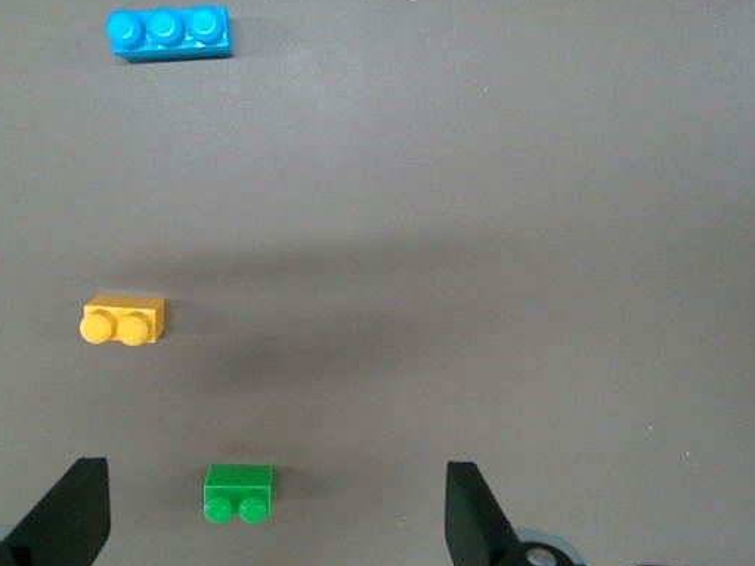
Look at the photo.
Q: Would the blue three-stud brick located at (x=170, y=33) sit on the left once the photo is rotated through 180 degrees?
A: no
Q: If the green two-stud brick located at (x=241, y=494) were pushed straight toward the yellow block located at (x=123, y=322), which way would it move from the camera's view, right or left?
A: left
Q: If I crop a thin strip at a time from the left side, which of the green two-stud brick located at (x=241, y=494) or the yellow block located at (x=123, y=322) stays in the picture longer?
A: the green two-stud brick
